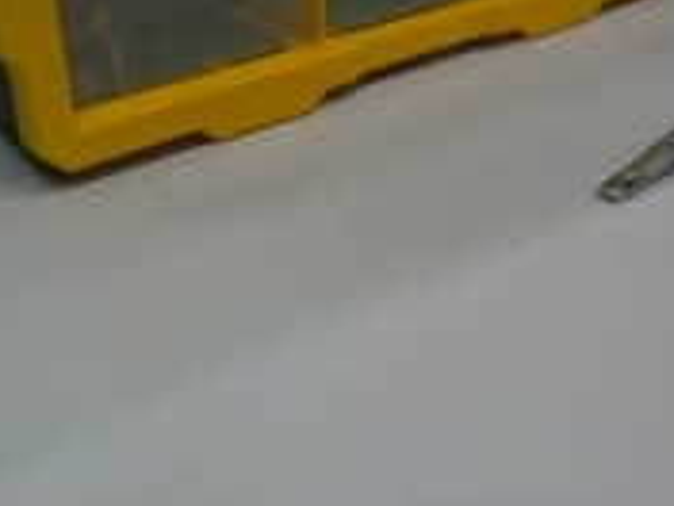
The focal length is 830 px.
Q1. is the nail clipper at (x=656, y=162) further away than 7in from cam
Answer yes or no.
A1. Yes

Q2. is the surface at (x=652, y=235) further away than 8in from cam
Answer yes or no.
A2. Yes

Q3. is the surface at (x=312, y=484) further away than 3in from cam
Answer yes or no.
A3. Yes

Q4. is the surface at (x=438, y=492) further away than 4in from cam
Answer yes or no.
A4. Yes

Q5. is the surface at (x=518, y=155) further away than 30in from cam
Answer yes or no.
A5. No

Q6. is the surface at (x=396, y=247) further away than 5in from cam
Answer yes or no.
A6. Yes

